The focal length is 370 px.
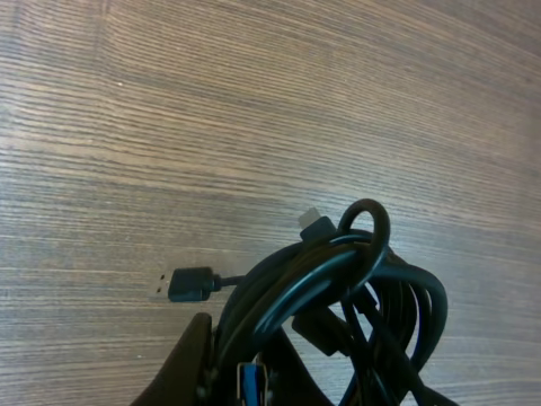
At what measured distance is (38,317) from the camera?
0.164 m

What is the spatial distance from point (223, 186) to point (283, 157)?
42mm

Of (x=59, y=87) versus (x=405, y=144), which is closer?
(x=59, y=87)

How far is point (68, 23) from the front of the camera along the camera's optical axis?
169 mm

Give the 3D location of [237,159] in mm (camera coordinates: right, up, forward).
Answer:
(-19, 25, 208)

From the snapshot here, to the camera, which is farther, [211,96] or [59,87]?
[211,96]

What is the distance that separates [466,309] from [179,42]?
0.904 feet

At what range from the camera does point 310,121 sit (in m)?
0.229

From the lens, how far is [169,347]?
0.628 feet

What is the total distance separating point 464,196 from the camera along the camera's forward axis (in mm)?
288

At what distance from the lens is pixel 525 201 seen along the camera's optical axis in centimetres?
31.9

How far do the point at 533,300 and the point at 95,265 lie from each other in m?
0.345

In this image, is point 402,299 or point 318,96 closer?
point 402,299

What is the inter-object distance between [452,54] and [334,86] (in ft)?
0.361

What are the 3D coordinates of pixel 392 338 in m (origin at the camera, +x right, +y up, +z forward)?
(0.038, -0.042, 0.117)

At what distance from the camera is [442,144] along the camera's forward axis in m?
0.278

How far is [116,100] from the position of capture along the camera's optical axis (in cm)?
17.9
